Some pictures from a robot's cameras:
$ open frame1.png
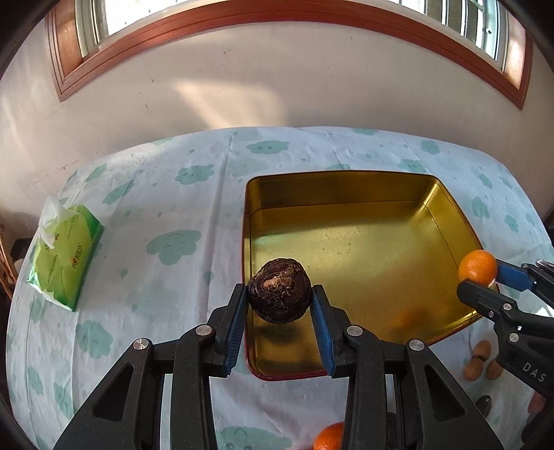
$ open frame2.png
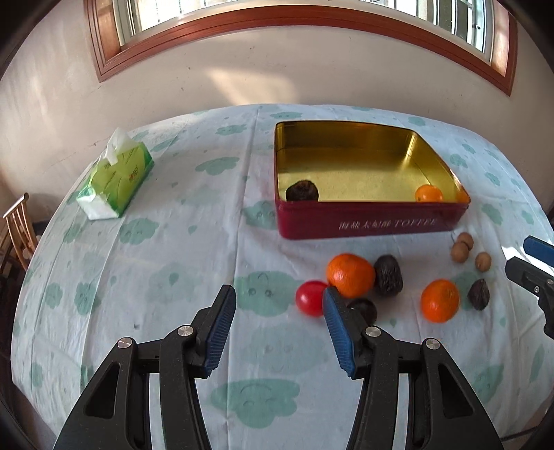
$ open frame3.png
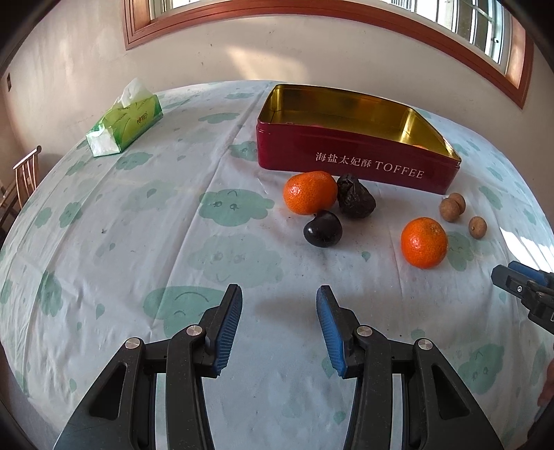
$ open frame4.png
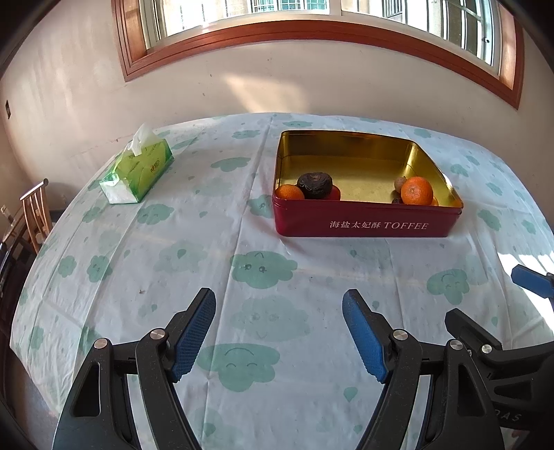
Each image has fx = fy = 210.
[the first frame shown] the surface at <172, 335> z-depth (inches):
6.3
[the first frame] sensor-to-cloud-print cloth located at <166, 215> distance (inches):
9.7
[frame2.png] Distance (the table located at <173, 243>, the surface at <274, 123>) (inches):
12.1
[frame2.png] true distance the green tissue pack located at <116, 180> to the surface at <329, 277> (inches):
12.3
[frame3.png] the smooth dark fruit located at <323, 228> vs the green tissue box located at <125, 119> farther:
green tissue box
